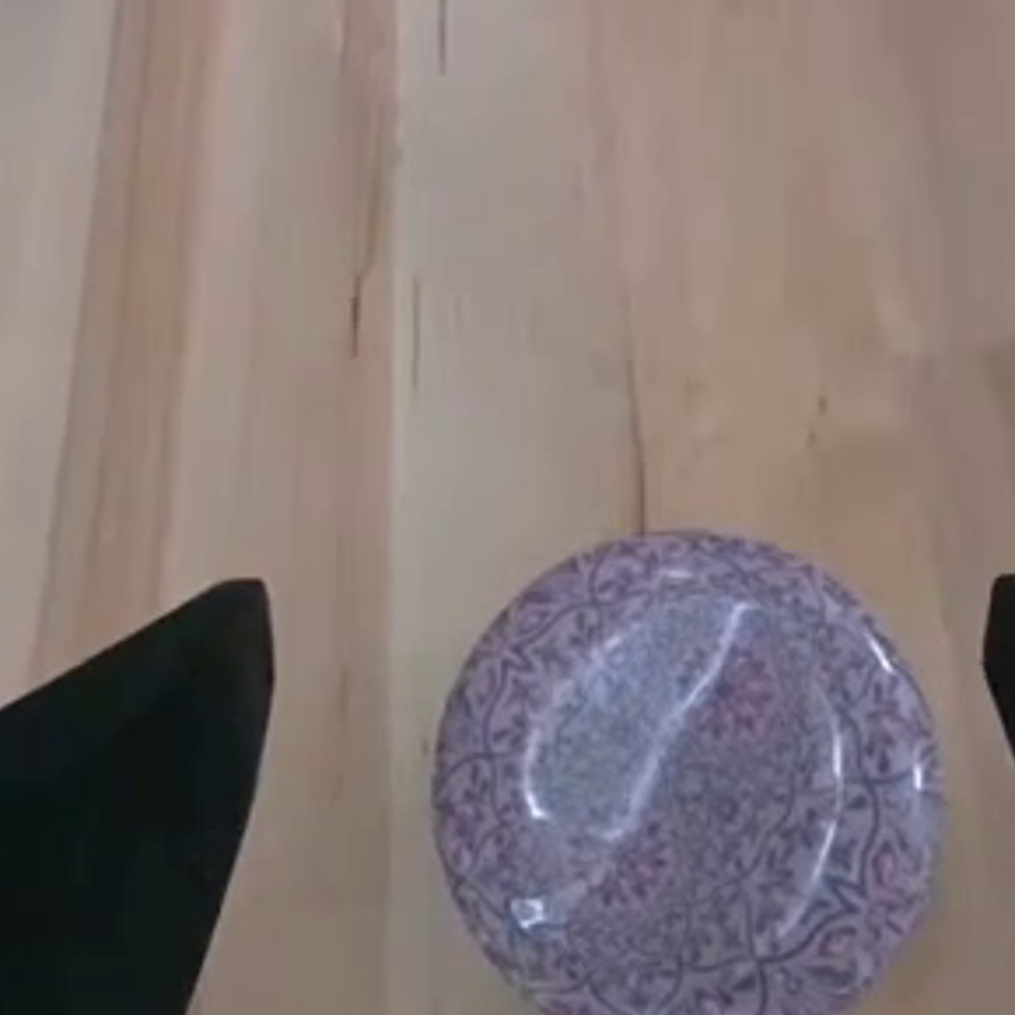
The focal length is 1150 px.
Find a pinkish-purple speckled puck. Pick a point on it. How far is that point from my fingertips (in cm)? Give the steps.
Where the fingertips would meet: pixel (662, 639), depth ≈ 10.9 cm
Pinkish-purple speckled puck: pixel (684, 771), depth ≈ 13.8 cm
Forward = object depth - fingertip depth = 13.8 - 10.9 = 2.9 cm
Right of the fingertips ≈ 0.5 cm
Down from the fingertips ≈ 2.1 cm
Total distance = √(forward² + right² + down²) = √(2.9² + 0.5² + 2.1²) = 3.6 cm
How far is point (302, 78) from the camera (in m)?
0.260
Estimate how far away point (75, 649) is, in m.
0.211
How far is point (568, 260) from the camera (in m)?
0.221
